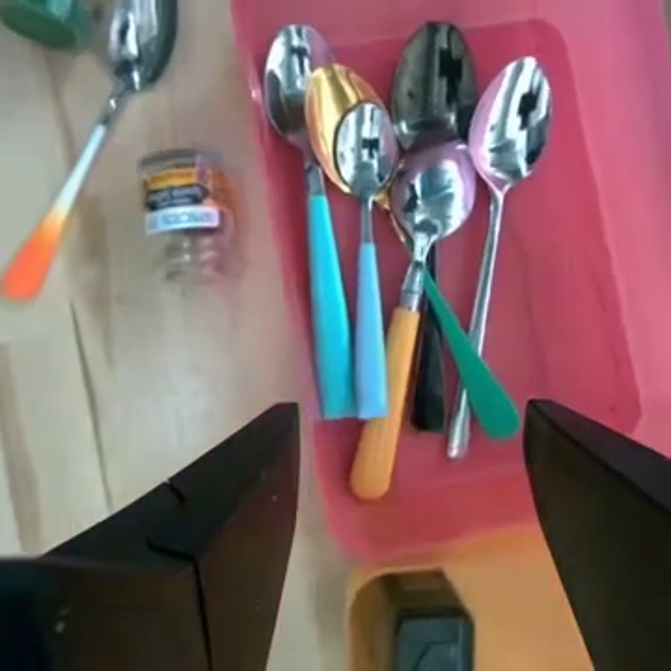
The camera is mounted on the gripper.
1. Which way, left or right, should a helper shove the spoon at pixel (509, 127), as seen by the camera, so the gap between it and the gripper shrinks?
left
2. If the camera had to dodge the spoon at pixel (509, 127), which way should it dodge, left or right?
left
